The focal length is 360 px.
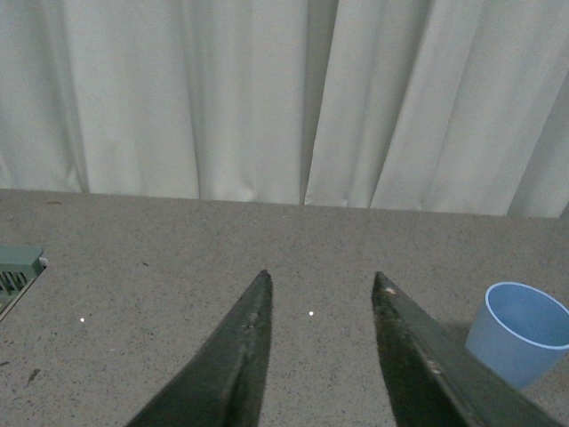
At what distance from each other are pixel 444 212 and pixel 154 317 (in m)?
0.55

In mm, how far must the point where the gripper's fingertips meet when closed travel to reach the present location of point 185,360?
333

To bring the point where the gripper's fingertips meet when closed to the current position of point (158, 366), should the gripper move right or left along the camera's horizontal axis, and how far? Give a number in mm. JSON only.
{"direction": "left", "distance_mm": 144}

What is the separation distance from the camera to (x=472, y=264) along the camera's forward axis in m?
0.55

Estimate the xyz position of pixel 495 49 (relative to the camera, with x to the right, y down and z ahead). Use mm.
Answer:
(315, -253, 522)

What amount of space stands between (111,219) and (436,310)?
1.712ft

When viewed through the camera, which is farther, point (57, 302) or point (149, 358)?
point (57, 302)

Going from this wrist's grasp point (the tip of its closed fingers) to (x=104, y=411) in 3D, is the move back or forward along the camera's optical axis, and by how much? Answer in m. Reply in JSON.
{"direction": "forward", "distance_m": 0.232}

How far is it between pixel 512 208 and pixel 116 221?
0.74 meters

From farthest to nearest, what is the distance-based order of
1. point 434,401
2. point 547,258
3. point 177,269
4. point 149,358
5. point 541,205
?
point 541,205 > point 547,258 > point 177,269 > point 149,358 > point 434,401

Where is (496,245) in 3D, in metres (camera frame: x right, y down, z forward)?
(0.364, 0.044, 0.601)

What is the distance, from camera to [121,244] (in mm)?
540

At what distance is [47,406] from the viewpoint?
0.33 metres

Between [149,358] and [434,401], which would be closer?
[434,401]

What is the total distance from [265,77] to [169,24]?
154 millimetres

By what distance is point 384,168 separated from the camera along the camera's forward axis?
0.62m

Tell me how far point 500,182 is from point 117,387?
0.68 meters

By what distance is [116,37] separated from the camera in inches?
20.21

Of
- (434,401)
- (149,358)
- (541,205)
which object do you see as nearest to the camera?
(434,401)

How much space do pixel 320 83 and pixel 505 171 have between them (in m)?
0.37

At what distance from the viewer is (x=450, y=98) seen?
1.799ft

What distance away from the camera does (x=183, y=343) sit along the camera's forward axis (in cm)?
40.1

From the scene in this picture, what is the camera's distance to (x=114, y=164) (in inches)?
24.85

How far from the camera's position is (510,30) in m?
0.51

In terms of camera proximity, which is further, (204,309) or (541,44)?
(541,44)

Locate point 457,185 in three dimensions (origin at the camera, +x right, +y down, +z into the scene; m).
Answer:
(0.321, -0.063, 0.652)

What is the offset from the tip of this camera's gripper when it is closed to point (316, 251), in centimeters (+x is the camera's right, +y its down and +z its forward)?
(4.0, 3.1, 45.2)
